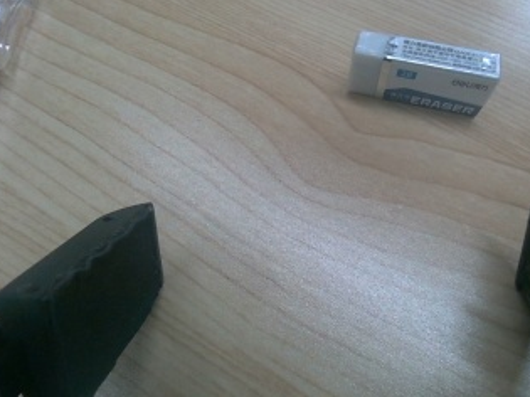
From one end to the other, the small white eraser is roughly 4.3 cm.
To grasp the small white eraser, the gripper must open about 2.0 cm.
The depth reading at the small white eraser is 10.9 cm.
